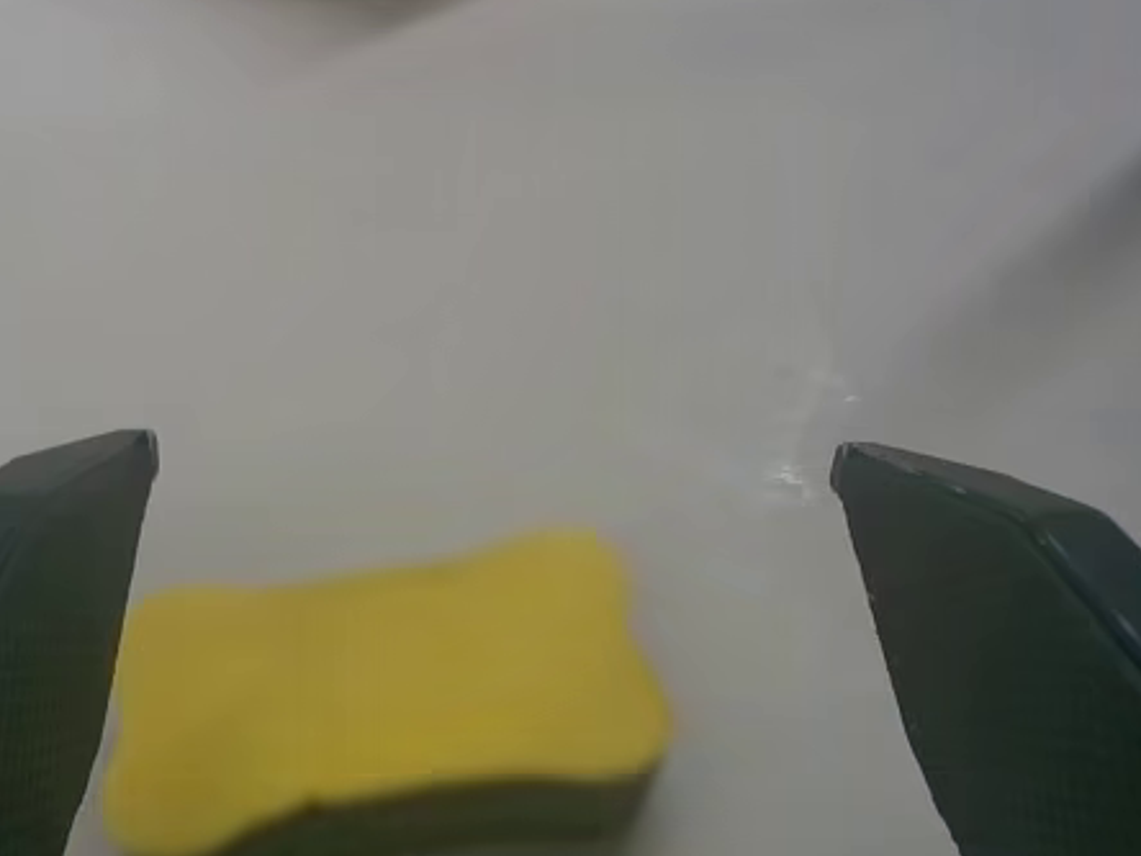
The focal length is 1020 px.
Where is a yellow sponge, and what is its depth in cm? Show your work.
Location: (384, 700)
Edge pixels: (351, 575), (404, 852)
Apparent size = √((404 - 351)² + (852 - 575)²) = 282 px
Real size ≈ 3.5 cm
Depth = focal length · real size / apparent size = 1020 · 3.5 / 282 = 12.7 cm
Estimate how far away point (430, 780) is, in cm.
11.9
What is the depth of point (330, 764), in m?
0.120
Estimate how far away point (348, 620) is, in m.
0.131
